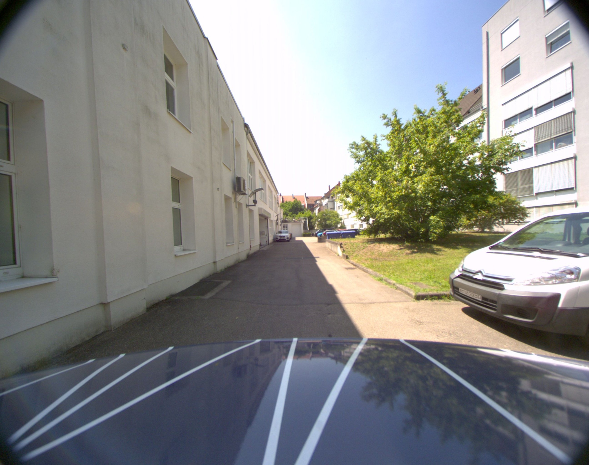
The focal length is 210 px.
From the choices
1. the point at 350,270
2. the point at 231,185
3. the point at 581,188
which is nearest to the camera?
the point at 350,270

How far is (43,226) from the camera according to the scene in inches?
103

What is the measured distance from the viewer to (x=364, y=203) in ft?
43.9

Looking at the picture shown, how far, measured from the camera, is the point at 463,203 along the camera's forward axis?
9610mm

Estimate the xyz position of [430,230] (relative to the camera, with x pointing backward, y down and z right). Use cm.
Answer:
(-1011, -20, 658)

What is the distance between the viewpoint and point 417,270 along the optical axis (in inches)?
285

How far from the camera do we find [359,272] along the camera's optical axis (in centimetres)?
830

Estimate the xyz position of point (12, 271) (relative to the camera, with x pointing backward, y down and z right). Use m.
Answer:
(-2.56, 0.46, -3.51)

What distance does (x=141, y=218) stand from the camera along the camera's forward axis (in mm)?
4267

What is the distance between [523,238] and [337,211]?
62993mm

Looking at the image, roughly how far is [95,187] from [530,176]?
2564cm

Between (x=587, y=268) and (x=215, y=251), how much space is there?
27.8 ft

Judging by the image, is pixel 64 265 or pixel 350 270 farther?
pixel 350 270

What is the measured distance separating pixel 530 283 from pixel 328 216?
188 ft

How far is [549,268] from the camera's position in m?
2.87

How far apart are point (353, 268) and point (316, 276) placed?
2180 millimetres

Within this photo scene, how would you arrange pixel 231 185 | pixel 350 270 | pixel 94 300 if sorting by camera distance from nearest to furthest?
pixel 94 300 → pixel 350 270 → pixel 231 185

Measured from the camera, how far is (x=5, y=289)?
2542mm

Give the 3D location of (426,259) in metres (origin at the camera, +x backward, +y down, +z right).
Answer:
(-8.48, 1.02, 5.37)

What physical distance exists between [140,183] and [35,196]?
1.83 meters

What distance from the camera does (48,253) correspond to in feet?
8.71

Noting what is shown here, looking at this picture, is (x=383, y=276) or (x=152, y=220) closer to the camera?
(x=152, y=220)

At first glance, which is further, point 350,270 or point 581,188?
point 581,188
